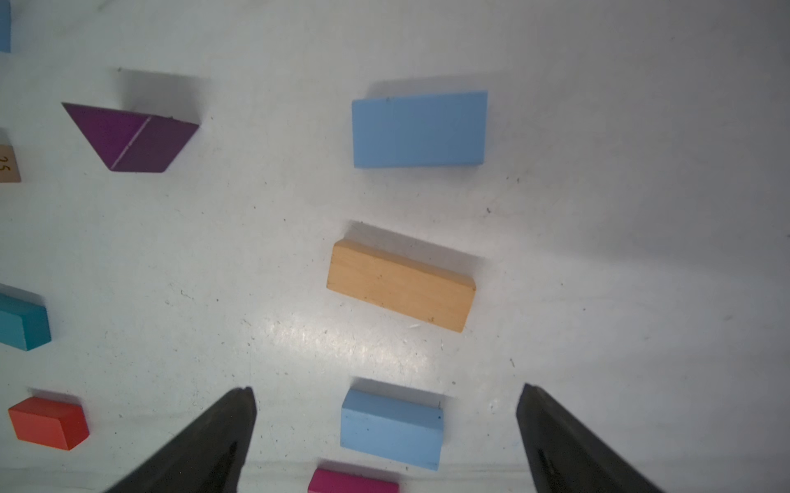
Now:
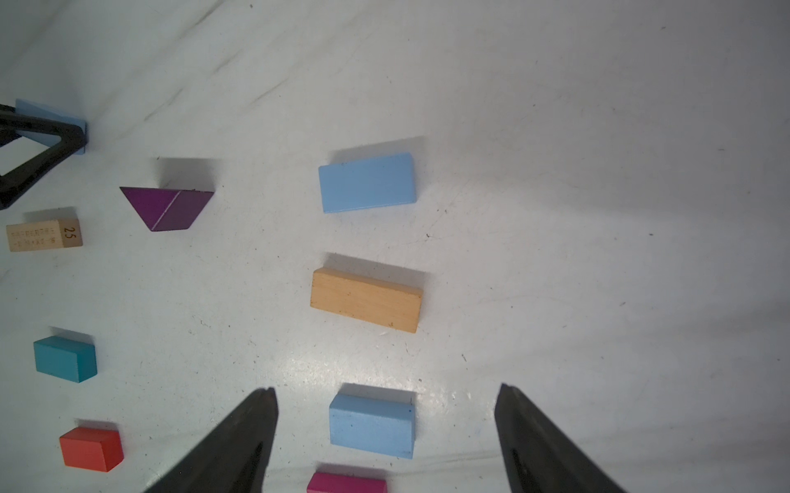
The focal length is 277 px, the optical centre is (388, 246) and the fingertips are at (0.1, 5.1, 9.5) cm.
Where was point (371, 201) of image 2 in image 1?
[425, 157]
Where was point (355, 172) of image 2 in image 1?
[405, 113]
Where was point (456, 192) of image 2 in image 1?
[536, 156]
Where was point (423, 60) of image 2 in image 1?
out of view
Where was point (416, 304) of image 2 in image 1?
[467, 297]
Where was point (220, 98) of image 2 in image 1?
out of view
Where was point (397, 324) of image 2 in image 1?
[439, 320]
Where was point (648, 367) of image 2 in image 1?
[739, 393]
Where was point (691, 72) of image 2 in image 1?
out of view
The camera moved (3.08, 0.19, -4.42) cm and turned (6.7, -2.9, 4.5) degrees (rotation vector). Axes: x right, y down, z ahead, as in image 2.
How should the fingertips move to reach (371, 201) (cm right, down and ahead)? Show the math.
In image 1: (425, 157)
Lens distortion: small
Without the rotation = (425, 157) rotated by (-6.7, 2.9, -4.5) degrees = (432, 188)
Parallax in x = 432 - 371 = 61 px
Pixels from centre = 432 - 388 = 44 px
Depth = (focal length * move right - pixels from centre * move ahead) / parallax = (277 * 3.08 - 44 * (-4.42)) / 61 = (853.16 - (-194.48)) / 61 = 1047.64 / 61 = 17.2 cm
Right of the camera ~ -1.0 cm
Down from the camera ~ -2.6 cm
From the fingertips = (right, down, depth) - fingertips = (-1.0, -2.6, 17.2) - (0.1, 5.1, 9.5) = (-1.1, -7.7, 7.7) cm
Between the fingers? no
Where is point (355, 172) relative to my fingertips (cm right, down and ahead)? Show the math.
In image 1: (405, 113)
Lens distortion: small
Without the rotation = (405, 113) rotated by (-6.7, 2.9, -4.5) degrees = (409, 149)
Parallax in x = 409 - 355 = 54 px
Pixels from centre = 409 - 388 = 21 px
Depth = (focal length * move right - pixels from centre * move ahead) / parallax = (277 * 3.08 - 21 * (-4.42)) / 54 = (853.16 - (-92.82)) / 54 = 945.98 / 54 = 17.5 cm
Right of the camera ~ -2.0 cm
Down from the camera ~ -4.4 cm
From the fingertips = (right, down, depth) - fingertips = (-2.0, -4.4, 17.5) - (0.1, 5.1, 9.5) = (-2.1, -9.5, 8.0) cm
Between the fingers? no
